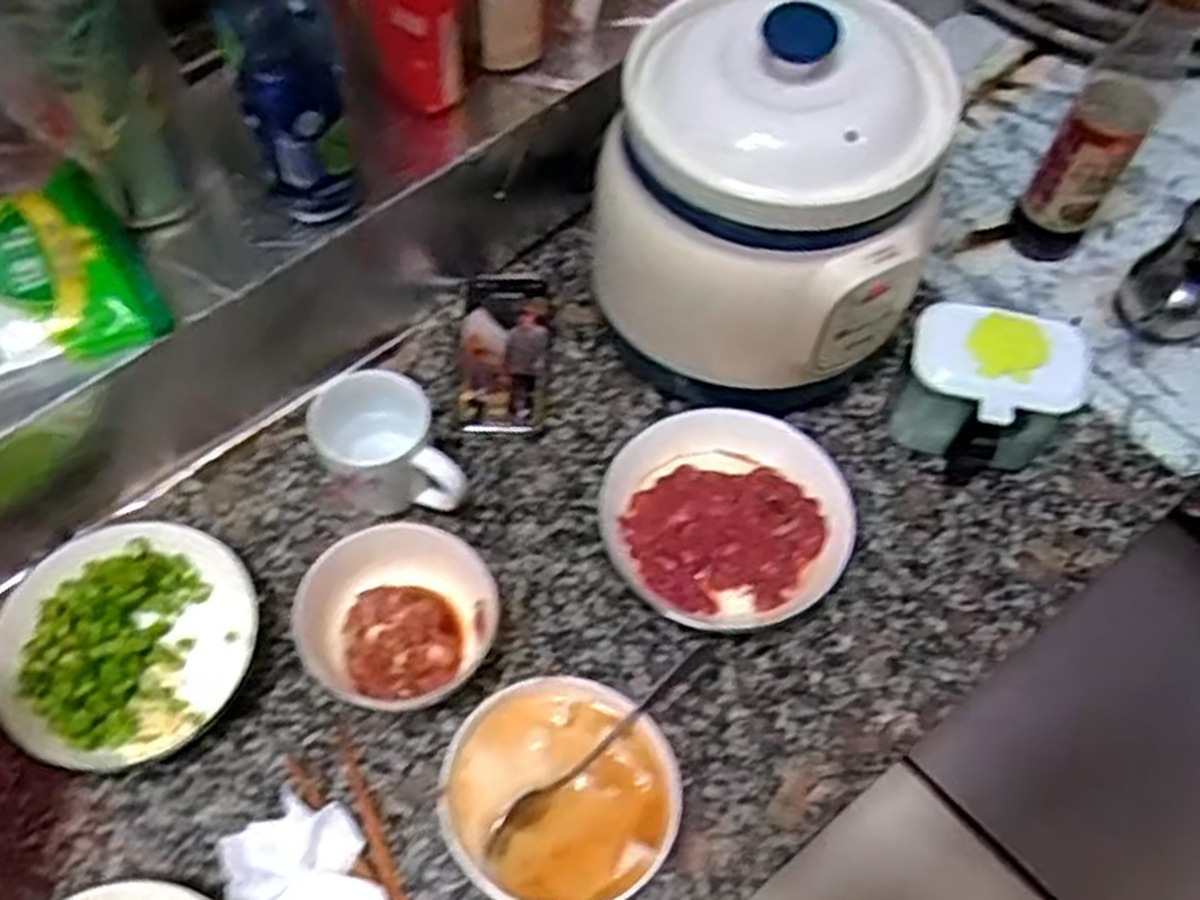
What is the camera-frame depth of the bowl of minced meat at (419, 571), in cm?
65.0
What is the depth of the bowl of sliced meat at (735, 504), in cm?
70.0
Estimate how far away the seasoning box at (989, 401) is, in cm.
70.5
